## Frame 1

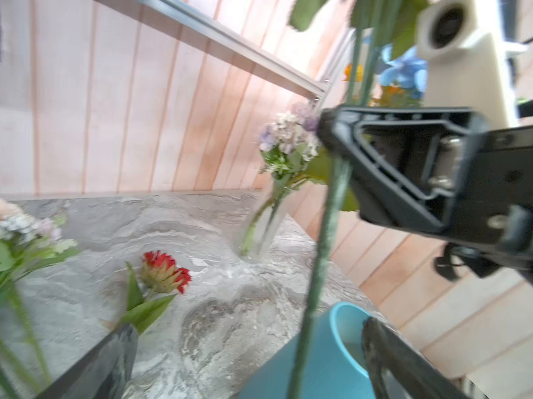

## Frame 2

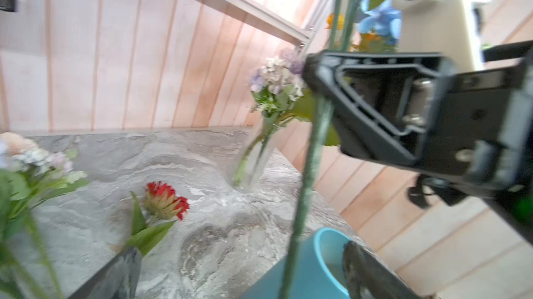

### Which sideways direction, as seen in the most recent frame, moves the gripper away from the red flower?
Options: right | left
right

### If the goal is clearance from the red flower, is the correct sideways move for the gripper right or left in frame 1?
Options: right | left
right

